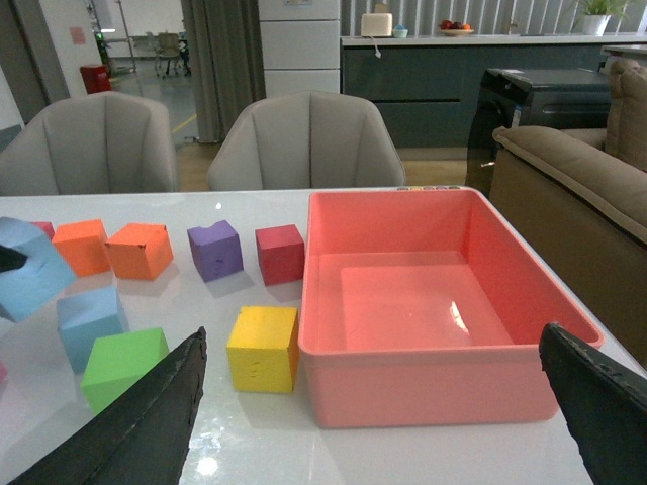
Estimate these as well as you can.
Question: Looking down from my wrist, is the held block at (25, 268) off to my left? (Y/N)
Answer: Y

